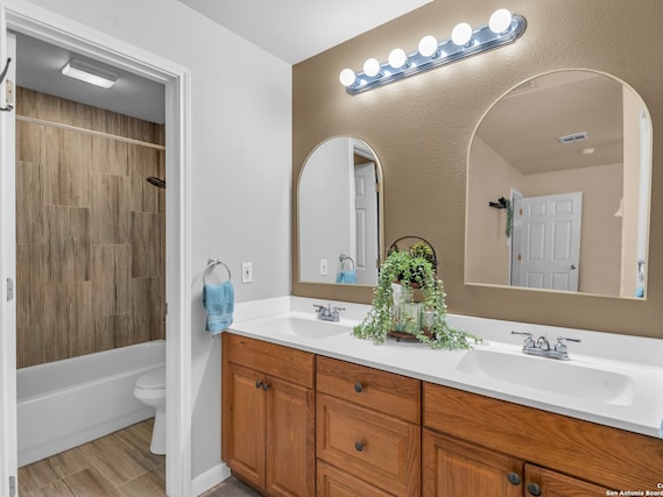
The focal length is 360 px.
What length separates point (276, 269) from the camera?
7.57ft

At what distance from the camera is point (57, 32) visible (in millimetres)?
1425

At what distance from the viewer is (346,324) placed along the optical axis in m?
2.02

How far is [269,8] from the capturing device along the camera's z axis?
1831 millimetres

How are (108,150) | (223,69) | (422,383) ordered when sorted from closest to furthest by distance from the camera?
(422,383), (223,69), (108,150)

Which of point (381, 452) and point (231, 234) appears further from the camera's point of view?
point (231, 234)

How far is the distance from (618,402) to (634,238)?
0.58 m

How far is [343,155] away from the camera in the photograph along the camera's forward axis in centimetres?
215

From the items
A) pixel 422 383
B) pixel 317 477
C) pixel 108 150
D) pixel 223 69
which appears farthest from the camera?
pixel 108 150

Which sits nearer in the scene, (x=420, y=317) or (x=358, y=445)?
(x=358, y=445)

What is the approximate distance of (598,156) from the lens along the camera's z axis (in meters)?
1.39

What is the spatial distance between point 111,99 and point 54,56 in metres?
0.68

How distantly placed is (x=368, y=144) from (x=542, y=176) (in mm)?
894

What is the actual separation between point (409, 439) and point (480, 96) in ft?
4.83

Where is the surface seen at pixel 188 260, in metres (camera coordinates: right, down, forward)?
(-0.71, 0.06, 1.82)

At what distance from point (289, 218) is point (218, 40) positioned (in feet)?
3.52

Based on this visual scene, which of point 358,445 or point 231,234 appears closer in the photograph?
point 358,445

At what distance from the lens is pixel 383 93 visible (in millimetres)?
1981

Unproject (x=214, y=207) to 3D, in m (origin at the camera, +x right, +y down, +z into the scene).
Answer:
(-0.62, -0.22, 1.95)

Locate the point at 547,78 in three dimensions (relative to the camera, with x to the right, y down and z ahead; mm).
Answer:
(885, -698, 1494)

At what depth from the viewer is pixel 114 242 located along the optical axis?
3.08m

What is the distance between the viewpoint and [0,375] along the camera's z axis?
4.33 feet

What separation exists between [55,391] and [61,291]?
0.82 m
